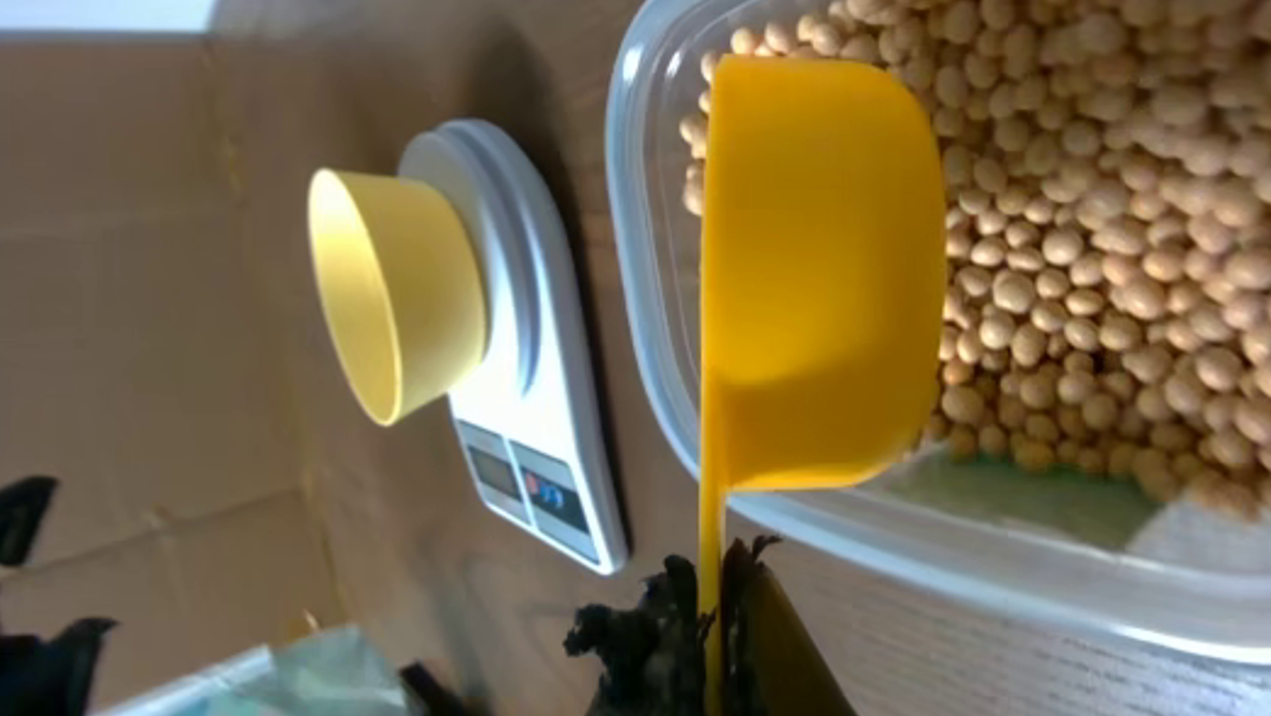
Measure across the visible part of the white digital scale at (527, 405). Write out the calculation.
True size ≈ 21.9 cm
Edges: (465, 121), (558, 549)
Size in pixels = sqrt((558 - 465)^2 + (549 - 121)^2) = 438 px
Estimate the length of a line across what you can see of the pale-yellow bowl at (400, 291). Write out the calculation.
True size ≈ 10.0 cm
Edges: (367, 175), (434, 399)
Size in pixels = sqrt((434 - 367)^2 + (399 - 175)^2) = 234 px
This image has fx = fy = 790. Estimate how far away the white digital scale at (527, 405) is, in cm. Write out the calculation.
Depth = focal length * true size / size in pixels = 790 * 21.9 / 438 = 39.5 cm
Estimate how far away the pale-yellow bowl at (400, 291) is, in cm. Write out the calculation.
Depth = focal length * true size / size in pixels = 790 * 10.0 / 234 = 33.8 cm
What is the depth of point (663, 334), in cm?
19.3
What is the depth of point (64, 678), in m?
0.40
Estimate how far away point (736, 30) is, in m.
0.17
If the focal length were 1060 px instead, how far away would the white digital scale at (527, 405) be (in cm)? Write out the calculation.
Depth = focal length * true size / size in pixels = 1060 * 21.9 / 438 = 53.0 cm
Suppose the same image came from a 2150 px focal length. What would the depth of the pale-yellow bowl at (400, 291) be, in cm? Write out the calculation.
Depth = focal length * true size / size in pixels = 2150 * 10.0 / 234 = 91.9 cm
